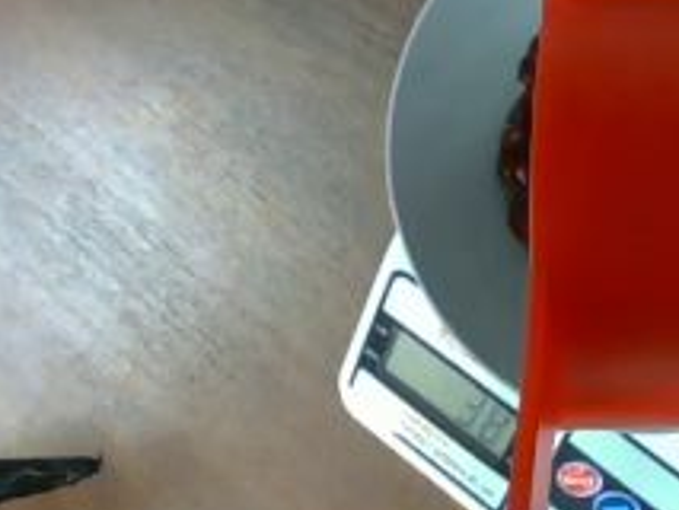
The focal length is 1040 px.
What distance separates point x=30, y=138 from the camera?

Close to 46.2 cm.

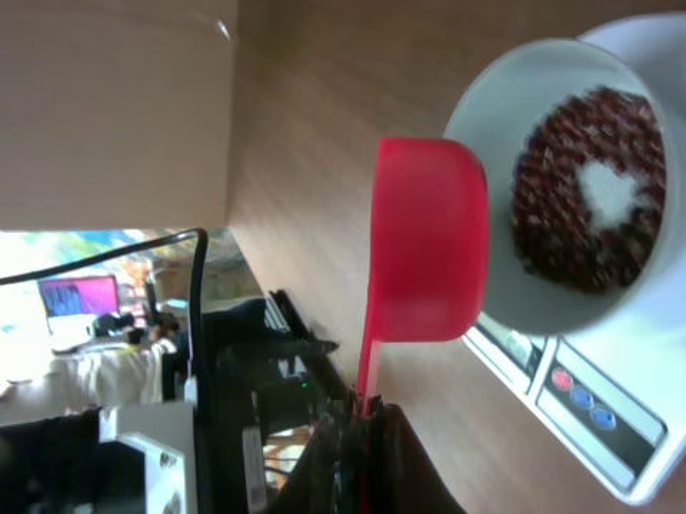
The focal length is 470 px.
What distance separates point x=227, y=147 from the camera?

Close to 98.0 cm.

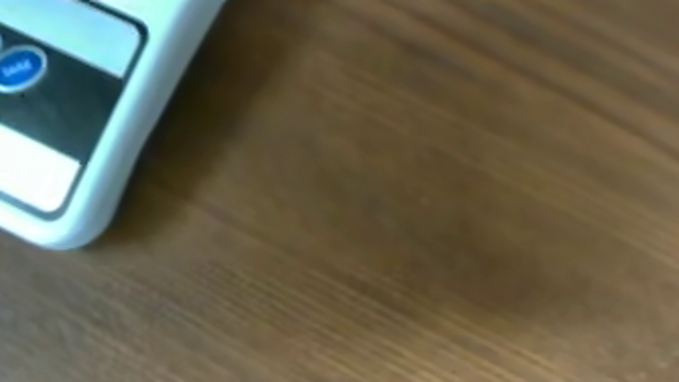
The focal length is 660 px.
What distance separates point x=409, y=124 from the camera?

Close to 18.8 cm.

